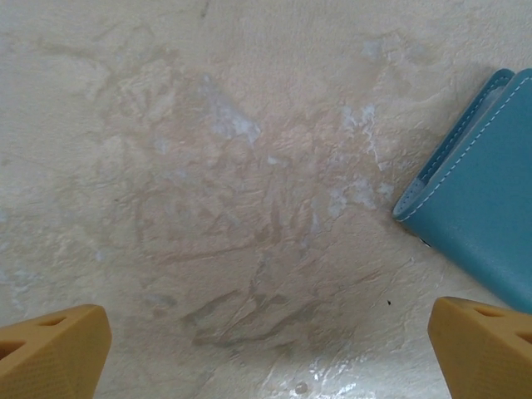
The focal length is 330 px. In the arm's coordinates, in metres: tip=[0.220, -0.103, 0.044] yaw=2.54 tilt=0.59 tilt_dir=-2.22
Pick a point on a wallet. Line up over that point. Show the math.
Wallet: pixel (466, 204)
Spot straight below the gripper: (262, 296)
Offset right in the picture ≈ 0.071 m
Offset up in the picture ≈ 0.035 m
Picture right, in the arm's axes = (cos(yaw), sin(yaw)) = (cos(2.54), sin(2.54)) = (-0.824, 0.566)
Picture up, in the arm's axes = (-sin(yaw), cos(yaw)) = (-0.566, -0.824)
Move = offset right * picture right + offset up * picture up = 0.071 * (-0.824, 0.566) + 0.035 * (-0.566, -0.824) = (-0.078, 0.011) m
Goal = tip + move = (0.220, -0.103) + (-0.078, 0.011) = (0.142, -0.092) m
Distance to move = sqrt((-0.078)^2 + 0.011^2) = 0.079 m
Lined up before moving (within 0.02 m)? 0.079 >= 0.02, so no
